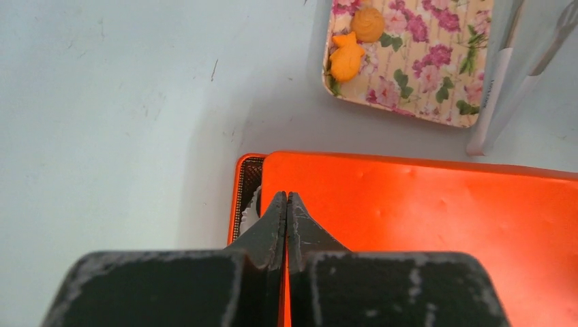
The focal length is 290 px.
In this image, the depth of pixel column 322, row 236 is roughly 9.0 cm.
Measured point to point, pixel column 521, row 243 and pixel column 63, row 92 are 41.5 cm apart.
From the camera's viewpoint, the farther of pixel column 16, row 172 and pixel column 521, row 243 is pixel column 16, row 172.
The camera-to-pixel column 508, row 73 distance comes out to 39.9 cm.
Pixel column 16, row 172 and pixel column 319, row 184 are 28.6 cm apart.
